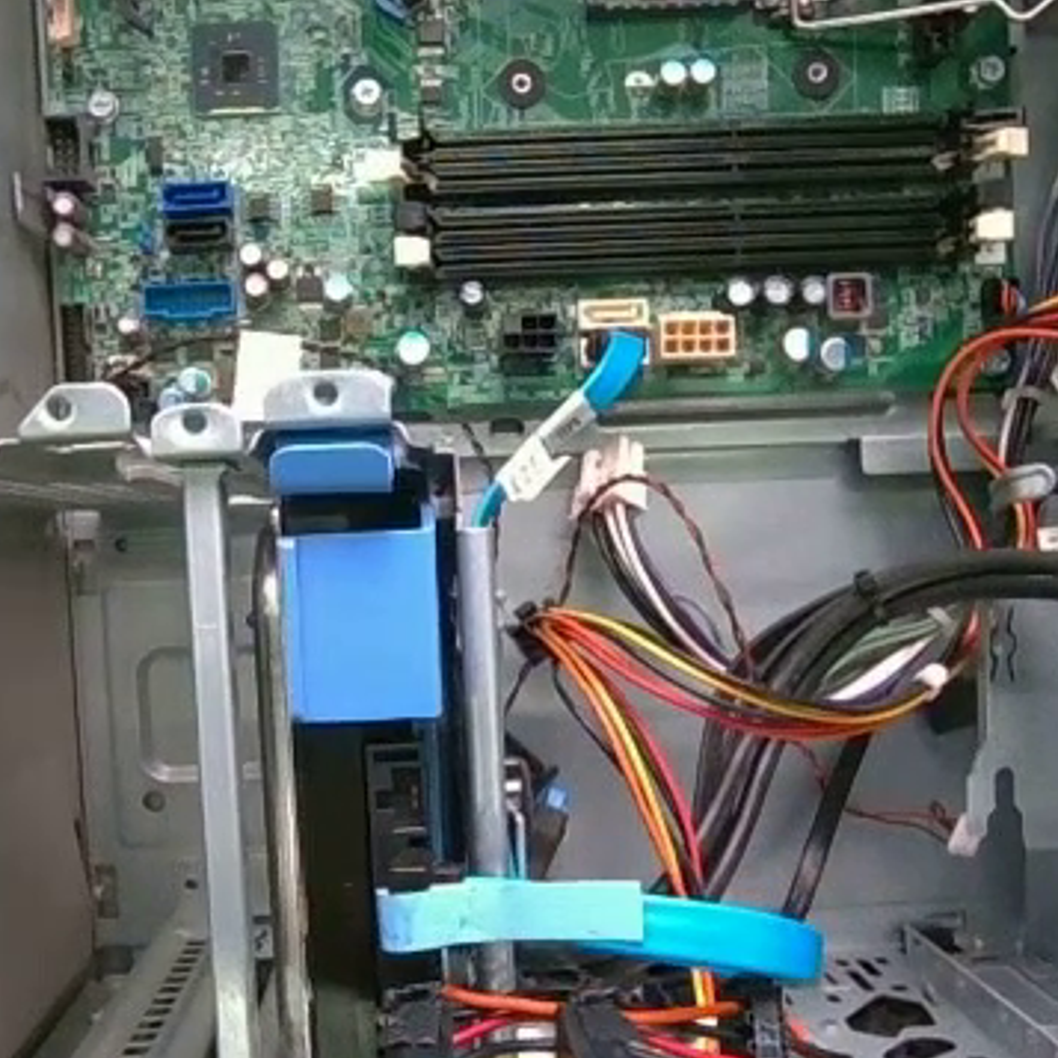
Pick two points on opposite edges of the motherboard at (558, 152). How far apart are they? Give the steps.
Physical size ≈ 23.4 cm
Edge pixels: (51, 152), (997, 152)
Apparent size = 997 - 51 = 946 px
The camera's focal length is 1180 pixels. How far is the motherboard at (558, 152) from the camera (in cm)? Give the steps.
Depth = focal length · physical size / apparent size = 1180 · 23.4 / 946 = 29.2 cm
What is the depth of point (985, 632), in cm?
26.5
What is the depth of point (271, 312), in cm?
29.9
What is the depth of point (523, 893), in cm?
16.0
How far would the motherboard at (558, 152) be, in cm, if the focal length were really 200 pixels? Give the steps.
Depth = focal length · physical size / apparent size = 200 · 23.4 / 946 = 4.9 cm
